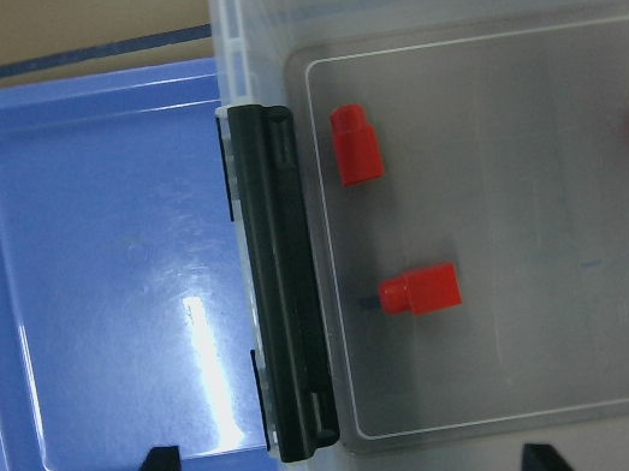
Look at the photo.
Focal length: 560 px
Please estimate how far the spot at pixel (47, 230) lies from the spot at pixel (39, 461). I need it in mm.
191 millimeters
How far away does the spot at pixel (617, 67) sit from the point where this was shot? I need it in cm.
44.1 centimeters
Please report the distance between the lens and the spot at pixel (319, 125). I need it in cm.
44.3 centimeters
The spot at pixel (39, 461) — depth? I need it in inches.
17.7 inches
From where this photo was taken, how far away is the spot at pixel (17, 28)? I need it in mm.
444 millimeters
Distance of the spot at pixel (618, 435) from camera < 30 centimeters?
No
